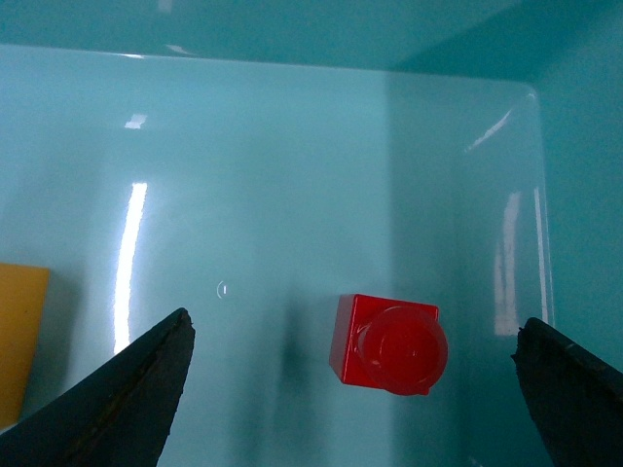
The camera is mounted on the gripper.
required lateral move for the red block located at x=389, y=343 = Right
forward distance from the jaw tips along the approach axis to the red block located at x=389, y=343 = 1.1 cm
